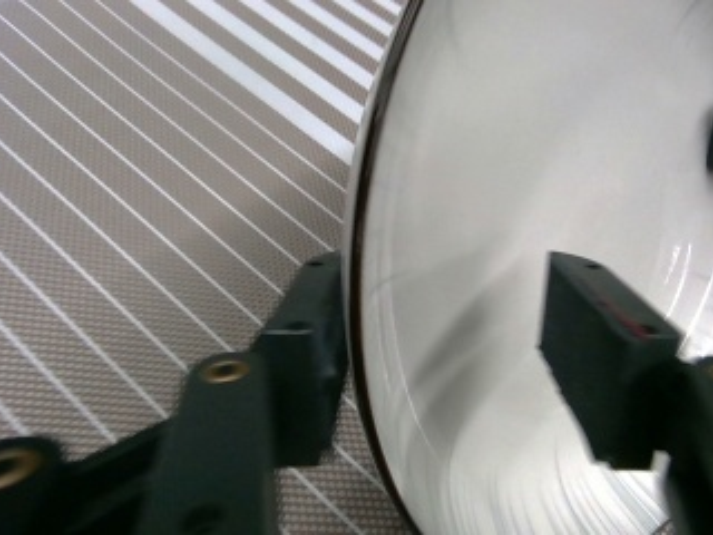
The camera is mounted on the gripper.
- Ranking the point at <620, 192> and the point at <437, 219> by distance from the camera, which comes out farther?
- the point at <620, 192>
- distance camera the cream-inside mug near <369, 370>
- not found
- What distance separates the point at <288, 67> from the point at <569, 297>?
- about 18.8 centimeters
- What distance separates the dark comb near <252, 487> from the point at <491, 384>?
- not in the image
- Does the gap between the lens and the plate near <551, 143> exceed 5 centimeters?
- yes
